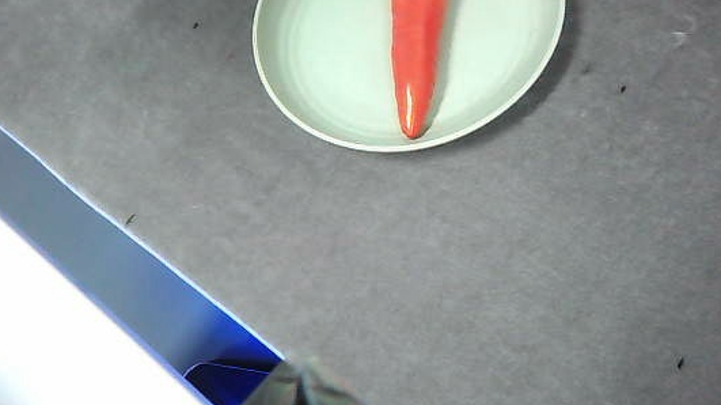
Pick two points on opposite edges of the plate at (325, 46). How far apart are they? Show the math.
Actual size ≈ 19.2 cm
Edge pixels: (254, 41), (557, 41)
Size in pixels = 557 - 254 = 303 px
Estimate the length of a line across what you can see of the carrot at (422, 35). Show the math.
Actual size ≈ 3.2 cm
Edge pixels: (391, 35), (441, 35)
Size in pixels = 441 - 391 = 50 px
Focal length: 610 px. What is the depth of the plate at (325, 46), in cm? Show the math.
Distance = focal length * actual size / size in pixels = 610 * 19.2 / 303 = 38.7 cm
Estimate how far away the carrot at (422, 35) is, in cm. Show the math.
Distance = focal length * actual size / size in pixels = 610 * 3.2 / 50 = 39.0 cm
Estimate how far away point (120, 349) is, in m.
0.397
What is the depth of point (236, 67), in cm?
44.4
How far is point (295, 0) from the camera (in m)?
0.433
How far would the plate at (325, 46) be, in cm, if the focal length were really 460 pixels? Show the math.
Distance = focal length * actual size / size in pixels = 460 * 19.2 / 303 = 29.1 cm
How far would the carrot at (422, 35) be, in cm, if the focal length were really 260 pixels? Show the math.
Distance = focal length * actual size / size in pixels = 260 * 3.2 / 50 = 16.6 cm
